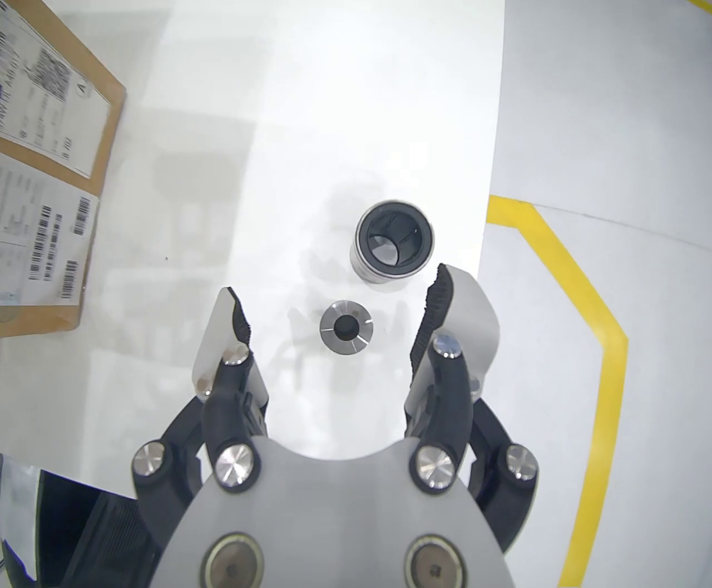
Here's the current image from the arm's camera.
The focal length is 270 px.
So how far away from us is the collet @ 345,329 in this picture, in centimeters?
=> It's 19.0 cm away.
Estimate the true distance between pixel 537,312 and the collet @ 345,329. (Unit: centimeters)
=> It's about 86.9 cm.
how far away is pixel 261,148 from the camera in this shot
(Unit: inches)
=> Approximately 9.5 in.
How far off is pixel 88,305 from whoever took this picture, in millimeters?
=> The camera is 233 mm from pixel 88,305.
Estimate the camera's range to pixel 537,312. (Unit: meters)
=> It's about 0.809 m away.
